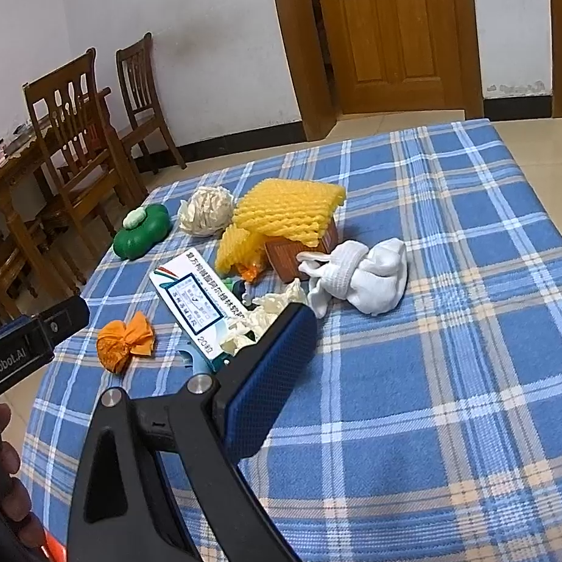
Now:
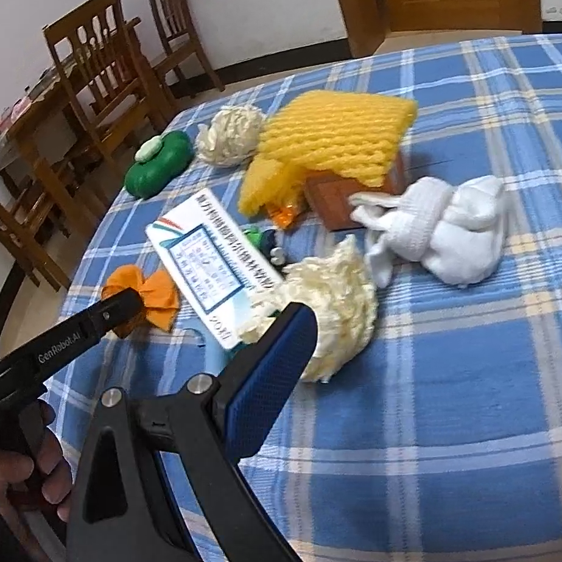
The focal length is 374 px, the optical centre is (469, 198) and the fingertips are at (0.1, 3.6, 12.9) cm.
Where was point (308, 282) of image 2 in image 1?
[268, 311]
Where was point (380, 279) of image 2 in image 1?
[319, 312]
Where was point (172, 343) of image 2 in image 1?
[163, 366]
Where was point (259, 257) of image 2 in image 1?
[233, 298]
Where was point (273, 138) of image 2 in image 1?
[243, 213]
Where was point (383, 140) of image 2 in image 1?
[319, 215]
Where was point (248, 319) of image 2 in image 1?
[226, 338]
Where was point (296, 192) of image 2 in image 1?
[259, 254]
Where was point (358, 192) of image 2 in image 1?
[302, 251]
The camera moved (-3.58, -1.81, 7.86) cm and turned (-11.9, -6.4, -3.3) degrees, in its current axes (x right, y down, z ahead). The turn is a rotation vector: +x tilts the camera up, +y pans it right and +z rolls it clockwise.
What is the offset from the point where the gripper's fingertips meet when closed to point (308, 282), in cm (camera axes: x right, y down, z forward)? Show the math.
In image 1: (268, 311)
Lens distortion: too large to triangulate
Depth by eye ≈ 15.4 cm
Right of the camera ≈ -7.2 cm
Down from the camera ≈ 3.8 cm
From the fingertips = (right, down, depth) − fingertips = (-7.2, 3.8, 15.4) − (0.1, 3.6, 12.9) = (-7.3, 0.2, 2.5) cm
Is that point where the fingertips would close? no
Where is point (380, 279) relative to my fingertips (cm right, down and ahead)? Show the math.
In image 1: (319, 312)
Lens distortion: too large to triangulate
Depth by eye ≈ 17.8 cm
Right of the camera ≈ -4.3 cm
Down from the camera ≈ 4.0 cm
From the fingertips = (right, down, depth) − fingertips = (-4.3, 4.0, 17.8) − (0.1, 3.6, 12.9) = (-4.4, 0.4, 4.9) cm
Is that point where the fingertips would close? no
